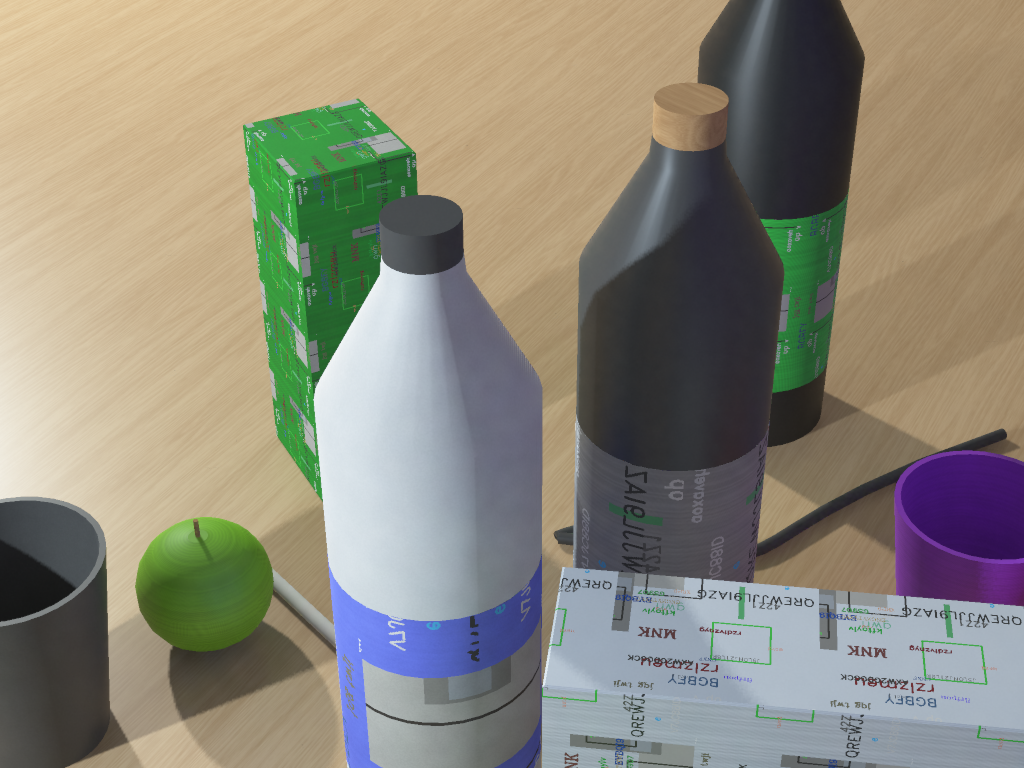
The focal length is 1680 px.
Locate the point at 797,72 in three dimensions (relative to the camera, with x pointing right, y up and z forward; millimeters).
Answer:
(147, 160, 865)

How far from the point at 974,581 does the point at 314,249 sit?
0.365m

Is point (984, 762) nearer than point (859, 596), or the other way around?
point (984, 762)

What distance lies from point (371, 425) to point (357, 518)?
44 mm

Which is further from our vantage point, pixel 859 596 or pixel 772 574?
pixel 772 574

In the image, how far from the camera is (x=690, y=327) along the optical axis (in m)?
0.689

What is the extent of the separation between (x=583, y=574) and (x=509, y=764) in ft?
0.553

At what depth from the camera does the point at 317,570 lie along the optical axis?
913 millimetres

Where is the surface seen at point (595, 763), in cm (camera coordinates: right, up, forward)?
(2.8, -12.6, 55.8)

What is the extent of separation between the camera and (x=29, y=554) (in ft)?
2.651

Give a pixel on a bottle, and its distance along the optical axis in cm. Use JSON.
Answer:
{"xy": [676, 359], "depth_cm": 69.9}

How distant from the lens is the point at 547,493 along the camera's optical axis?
3.170 feet

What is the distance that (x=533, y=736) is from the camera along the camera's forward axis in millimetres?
731

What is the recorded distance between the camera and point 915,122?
1349 mm

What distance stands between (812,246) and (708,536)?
0.772ft

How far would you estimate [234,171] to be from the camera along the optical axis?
128.8 cm

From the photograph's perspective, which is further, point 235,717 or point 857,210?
point 857,210

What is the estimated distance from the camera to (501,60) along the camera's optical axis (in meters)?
1.451
